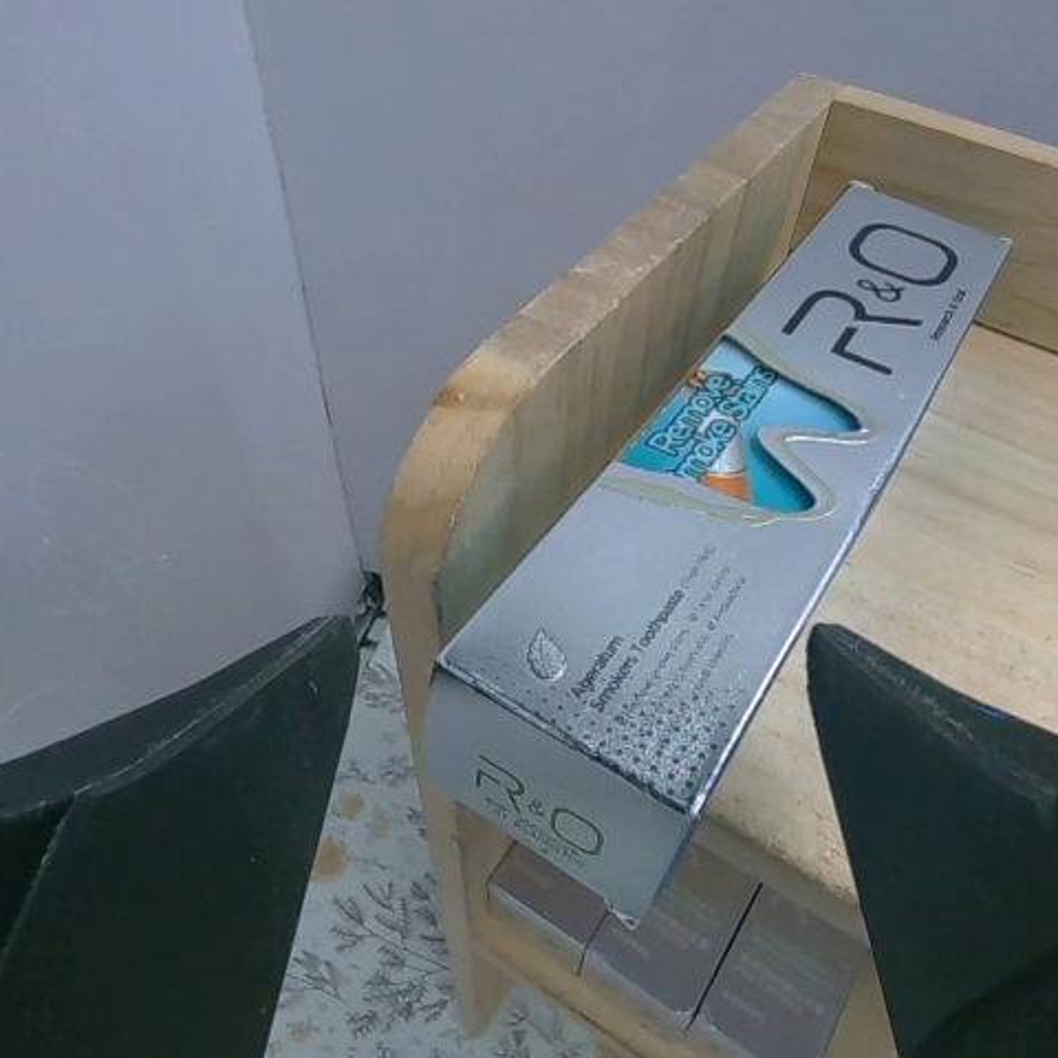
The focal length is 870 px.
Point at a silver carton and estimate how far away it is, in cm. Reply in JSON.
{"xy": [596, 695], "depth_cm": 13.3}
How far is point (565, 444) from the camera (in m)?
0.183
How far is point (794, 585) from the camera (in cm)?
14.8
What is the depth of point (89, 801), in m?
0.073
